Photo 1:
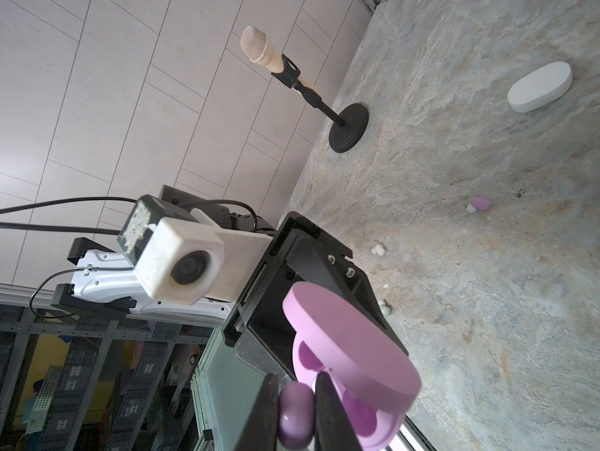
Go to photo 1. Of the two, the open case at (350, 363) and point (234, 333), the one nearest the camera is the open case at (350, 363).
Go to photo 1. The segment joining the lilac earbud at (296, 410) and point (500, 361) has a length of 34.6 centimeters.
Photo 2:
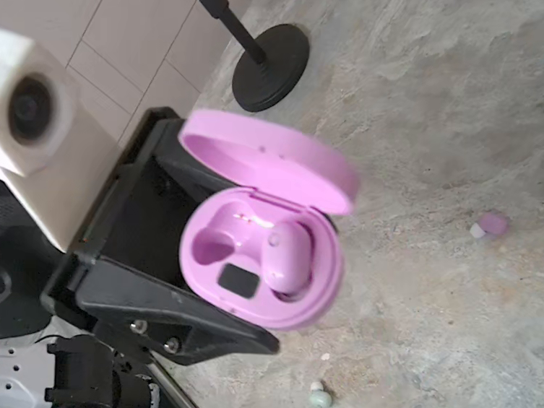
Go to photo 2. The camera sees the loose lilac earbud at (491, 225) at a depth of 43.5 centimeters.
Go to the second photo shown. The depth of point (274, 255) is 14.4 centimeters.
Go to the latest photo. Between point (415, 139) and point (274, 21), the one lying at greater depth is point (274, 21).
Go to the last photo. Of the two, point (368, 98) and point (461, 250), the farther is point (368, 98).
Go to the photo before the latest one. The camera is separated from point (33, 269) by 59.9 centimeters.
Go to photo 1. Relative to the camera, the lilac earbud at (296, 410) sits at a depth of 7.4 centimeters.
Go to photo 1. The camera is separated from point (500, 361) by 30.0 centimeters.
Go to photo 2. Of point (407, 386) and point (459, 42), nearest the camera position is point (407, 386).
